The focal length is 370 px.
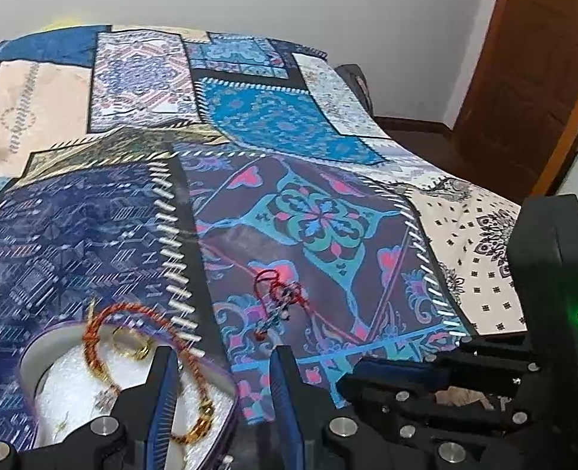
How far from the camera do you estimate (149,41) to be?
599 mm

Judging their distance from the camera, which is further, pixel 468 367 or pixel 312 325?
pixel 312 325

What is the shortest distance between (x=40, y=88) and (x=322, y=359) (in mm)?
545

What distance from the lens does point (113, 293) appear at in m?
0.19

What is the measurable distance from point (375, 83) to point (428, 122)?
21.81 inches

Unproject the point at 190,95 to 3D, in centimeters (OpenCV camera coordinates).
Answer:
(-15.1, -22.8, 54.6)

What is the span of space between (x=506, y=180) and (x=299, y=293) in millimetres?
1995

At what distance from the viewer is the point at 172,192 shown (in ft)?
0.82

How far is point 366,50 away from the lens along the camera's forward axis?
63.21 inches

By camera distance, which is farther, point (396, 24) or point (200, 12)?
point (396, 24)

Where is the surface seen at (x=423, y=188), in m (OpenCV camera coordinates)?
(0.167, -0.059, 0.427)

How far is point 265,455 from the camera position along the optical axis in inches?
5.95

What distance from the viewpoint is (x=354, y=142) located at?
23.16 inches

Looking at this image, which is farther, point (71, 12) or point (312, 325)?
point (71, 12)

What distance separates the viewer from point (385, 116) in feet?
6.43

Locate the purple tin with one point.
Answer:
[219, 454]

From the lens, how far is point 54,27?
3.137 feet

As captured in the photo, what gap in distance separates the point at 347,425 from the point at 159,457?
0.151ft
